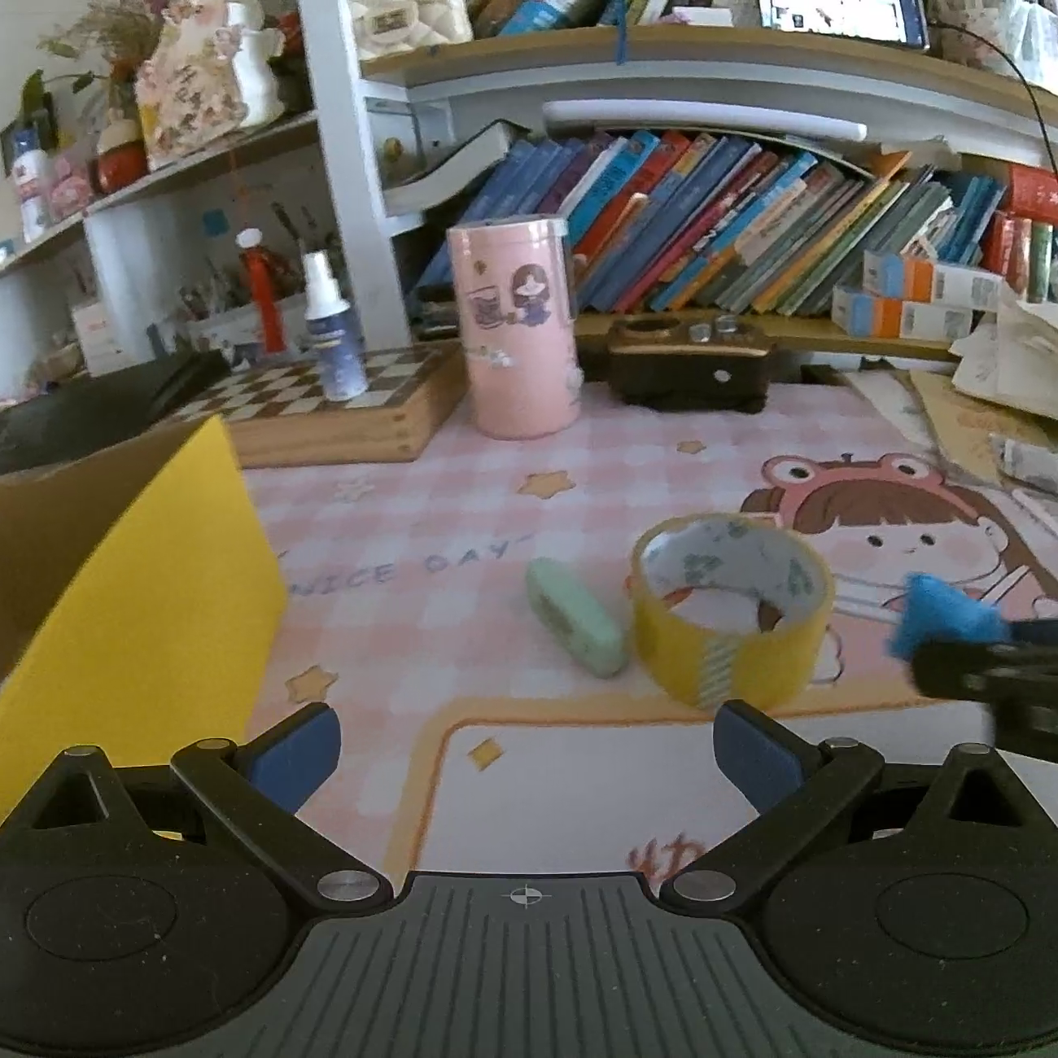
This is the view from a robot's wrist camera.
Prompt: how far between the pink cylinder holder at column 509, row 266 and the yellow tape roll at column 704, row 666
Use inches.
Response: About 11.5 in.

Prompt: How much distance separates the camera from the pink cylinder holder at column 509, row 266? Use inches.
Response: 14.7 in, roughly.

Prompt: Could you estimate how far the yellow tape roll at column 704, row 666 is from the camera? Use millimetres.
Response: The depth is 222 mm.

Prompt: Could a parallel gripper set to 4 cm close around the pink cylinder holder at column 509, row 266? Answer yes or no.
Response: no

